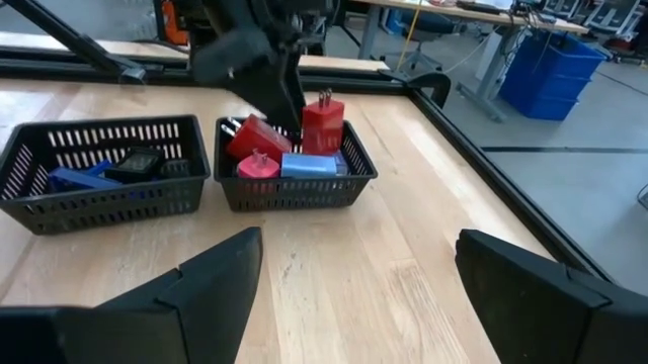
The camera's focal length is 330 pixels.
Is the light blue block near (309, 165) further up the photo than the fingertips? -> yes
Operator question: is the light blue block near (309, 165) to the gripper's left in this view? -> yes
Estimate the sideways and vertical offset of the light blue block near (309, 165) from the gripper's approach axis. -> left: 2.8 cm, down: 4.1 cm
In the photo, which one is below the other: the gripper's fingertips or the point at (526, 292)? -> the point at (526, 292)
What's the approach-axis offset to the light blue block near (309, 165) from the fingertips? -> 21.4 cm
